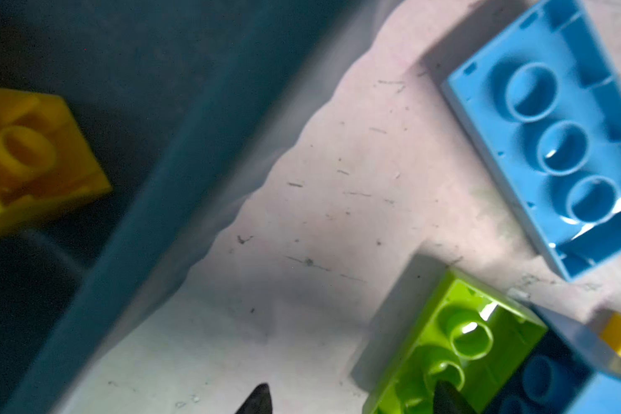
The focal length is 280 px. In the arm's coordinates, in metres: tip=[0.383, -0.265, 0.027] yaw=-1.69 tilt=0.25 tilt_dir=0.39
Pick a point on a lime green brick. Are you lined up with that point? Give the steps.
Lime green brick: at (474, 336)
Spot straight below the gripper: (354, 360)
Gap right in the picture ≈ 0.040 m
Gap up in the picture ≈ 0.021 m
Picture right, in the arm's axes = (cos(yaw), sin(yaw)) = (cos(-1.69), sin(-1.69)) = (-0.119, -0.993)
Picture up, in the arm's axes = (-sin(yaw), cos(yaw)) = (0.993, -0.119)
Move = gap right * picture right + gap up * picture up = 0.040 * (-0.119, -0.993) + 0.021 * (0.993, -0.119) = (0.016, -0.042) m
New position = tip + move = (0.383, -0.265) + (0.016, -0.042) = (0.399, -0.307) m
Distance to move = sqrt(0.016^2 + (-0.042)^2) = 0.045 m
Lined up (within 0.02 m)? 0.045 >= 0.02, so no
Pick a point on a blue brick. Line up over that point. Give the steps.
Blue brick: at (577, 407)
Spot straight below the gripper: (354, 360)
Gap right in the picture ≈ 0.061 m
Gap up in the picture ≈ 0.015 m (as if seen from straight overhead; perspective puts the point's pixel below the landing spot)
Picture right, in the arm's axes = (cos(yaw), sin(yaw)) = (cos(-1.69), sin(-1.69)) = (-0.119, -0.993)
Picture up, in the arm's axes = (-sin(yaw), cos(yaw)) = (0.993, -0.119)
Move = gap right * picture right + gap up * picture up = 0.061 * (-0.119, -0.993) + 0.015 * (0.993, -0.119) = (0.008, -0.062) m
New position = tip + move = (0.383, -0.265) + (0.008, -0.062) = (0.391, -0.327) m
Distance to move = sqrt(0.008^2 + (-0.062)^2) = 0.063 m
Lined up already (within 0.02 m)? 0.063 >= 0.02, so no
